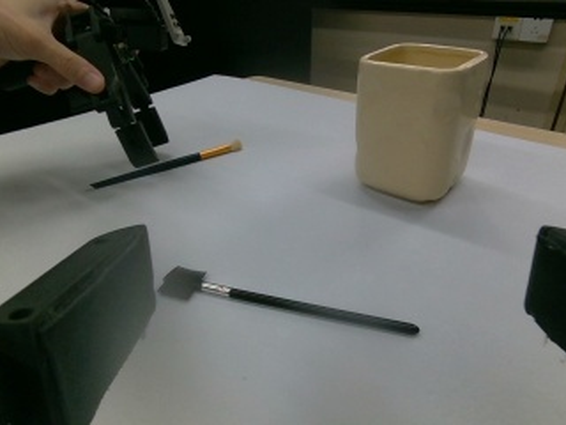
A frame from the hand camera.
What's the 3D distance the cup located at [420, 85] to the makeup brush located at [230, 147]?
Around 0.226 m.
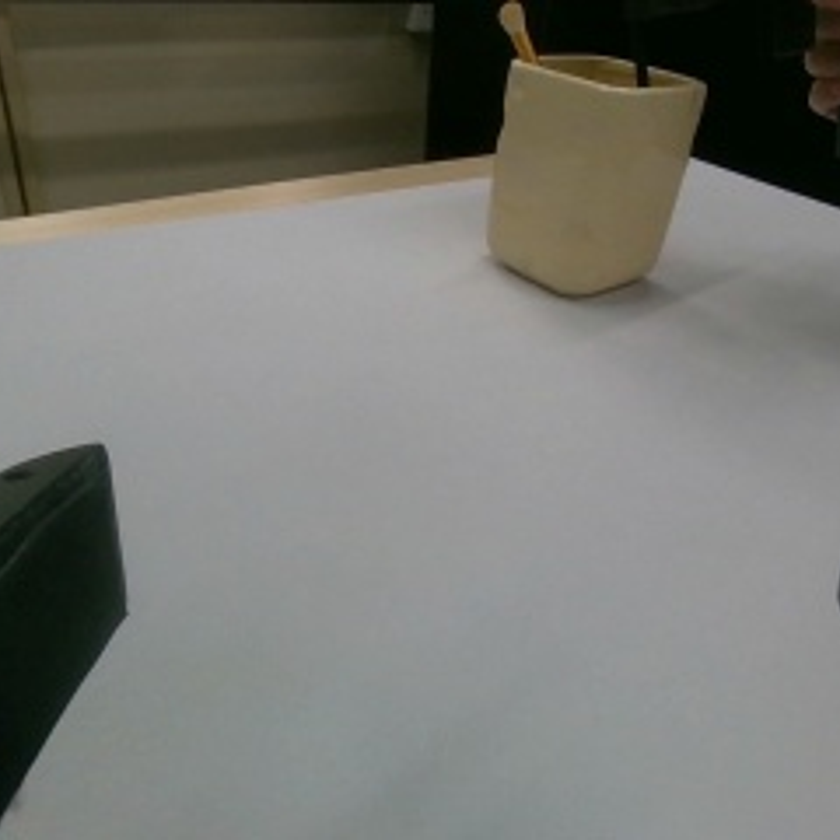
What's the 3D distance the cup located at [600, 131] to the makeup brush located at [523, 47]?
Around 0.068 m.
